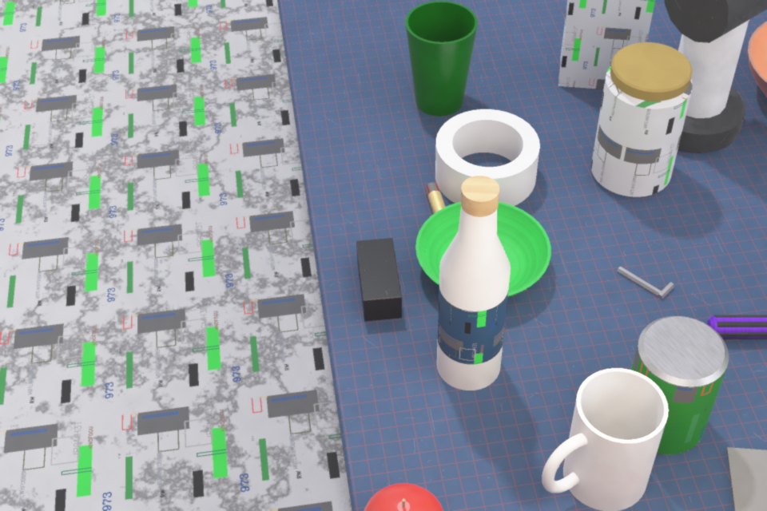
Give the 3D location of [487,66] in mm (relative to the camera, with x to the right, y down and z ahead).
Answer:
(127, -229, 1355)

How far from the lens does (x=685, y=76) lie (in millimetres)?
1104

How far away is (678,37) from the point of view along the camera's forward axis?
1.39 metres

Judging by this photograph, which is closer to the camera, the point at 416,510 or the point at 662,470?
the point at 416,510

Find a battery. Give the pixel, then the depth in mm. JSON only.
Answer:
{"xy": [435, 196], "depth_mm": 1185}

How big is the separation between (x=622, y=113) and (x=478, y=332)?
0.30m

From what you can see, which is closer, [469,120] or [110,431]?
[469,120]

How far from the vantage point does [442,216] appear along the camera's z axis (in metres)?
1.15

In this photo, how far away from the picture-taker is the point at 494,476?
0.97 meters

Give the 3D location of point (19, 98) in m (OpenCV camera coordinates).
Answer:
(-0.767, -0.331, 2.355)

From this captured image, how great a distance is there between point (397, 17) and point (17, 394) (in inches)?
36.12

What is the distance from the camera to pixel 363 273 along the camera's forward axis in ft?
3.57

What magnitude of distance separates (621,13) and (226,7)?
1494 millimetres

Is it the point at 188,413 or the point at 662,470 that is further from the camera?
the point at 188,413

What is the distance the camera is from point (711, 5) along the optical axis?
1110mm

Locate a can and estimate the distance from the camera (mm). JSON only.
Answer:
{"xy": [682, 375], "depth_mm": 905}

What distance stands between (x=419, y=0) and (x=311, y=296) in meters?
0.68

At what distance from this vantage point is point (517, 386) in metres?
1.03

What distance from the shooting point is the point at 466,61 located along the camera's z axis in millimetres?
1241
